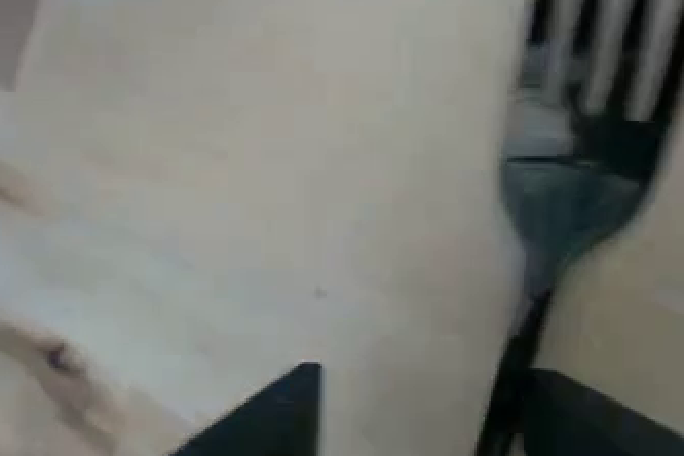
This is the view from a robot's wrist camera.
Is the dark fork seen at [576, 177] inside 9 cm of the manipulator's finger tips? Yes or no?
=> yes
